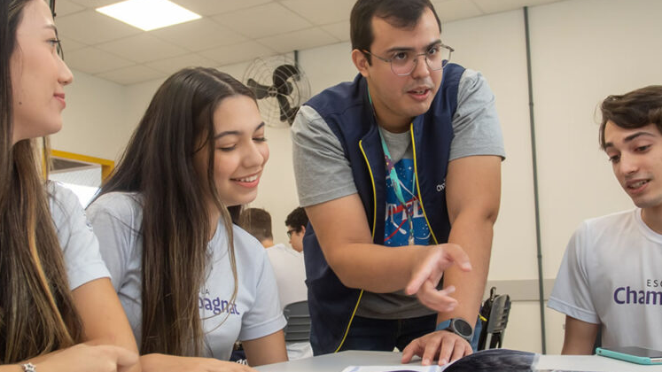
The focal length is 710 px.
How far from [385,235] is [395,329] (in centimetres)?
25

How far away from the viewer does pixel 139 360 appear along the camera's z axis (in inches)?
41.7

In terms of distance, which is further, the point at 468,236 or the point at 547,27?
the point at 547,27

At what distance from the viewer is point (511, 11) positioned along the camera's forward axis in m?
4.96

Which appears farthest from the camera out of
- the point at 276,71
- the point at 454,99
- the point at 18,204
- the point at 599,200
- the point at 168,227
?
the point at 276,71

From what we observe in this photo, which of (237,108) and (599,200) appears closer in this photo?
(237,108)

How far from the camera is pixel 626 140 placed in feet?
6.18

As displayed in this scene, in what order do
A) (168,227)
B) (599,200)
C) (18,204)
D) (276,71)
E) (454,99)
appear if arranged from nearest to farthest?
(18,204)
(168,227)
(454,99)
(599,200)
(276,71)

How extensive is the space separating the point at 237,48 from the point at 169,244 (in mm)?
4255

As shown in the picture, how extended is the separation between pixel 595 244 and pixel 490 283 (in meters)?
3.00

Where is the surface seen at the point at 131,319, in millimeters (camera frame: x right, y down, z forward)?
(-406, 271, 1431)

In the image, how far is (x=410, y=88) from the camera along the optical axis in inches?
64.6

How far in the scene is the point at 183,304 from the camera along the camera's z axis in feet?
4.52

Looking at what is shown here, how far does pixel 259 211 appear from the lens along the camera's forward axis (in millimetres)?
4557

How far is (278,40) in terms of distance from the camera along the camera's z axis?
5.42m

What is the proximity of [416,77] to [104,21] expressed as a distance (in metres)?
3.75

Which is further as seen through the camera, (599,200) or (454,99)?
(599,200)

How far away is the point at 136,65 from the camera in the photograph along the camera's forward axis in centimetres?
589

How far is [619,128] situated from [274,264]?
1710 millimetres

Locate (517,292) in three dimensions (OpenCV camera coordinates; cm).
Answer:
(123, 70, 470)

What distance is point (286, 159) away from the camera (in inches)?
227

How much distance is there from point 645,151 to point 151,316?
1.31m

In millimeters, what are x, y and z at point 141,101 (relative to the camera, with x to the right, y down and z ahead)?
(-1706, -761, 6388)
